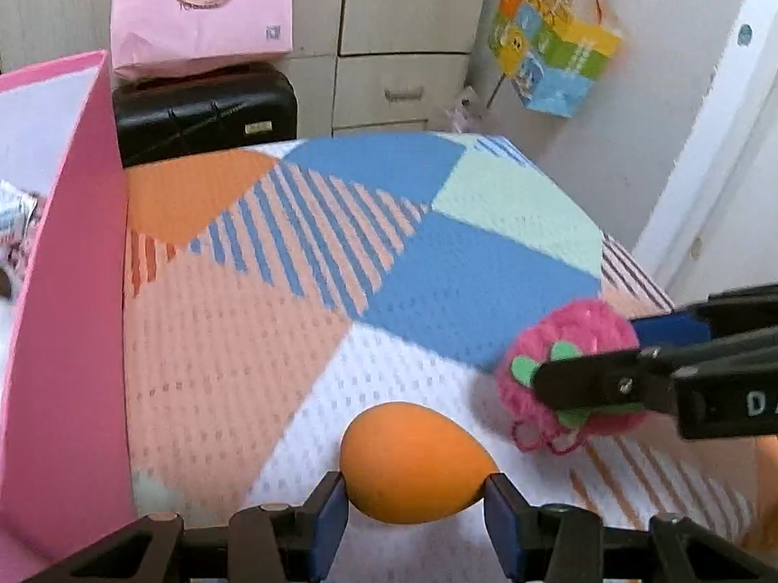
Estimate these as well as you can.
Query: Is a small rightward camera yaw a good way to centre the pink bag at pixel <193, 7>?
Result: no
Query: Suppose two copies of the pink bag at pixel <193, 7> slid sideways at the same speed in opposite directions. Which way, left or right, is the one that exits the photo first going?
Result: left
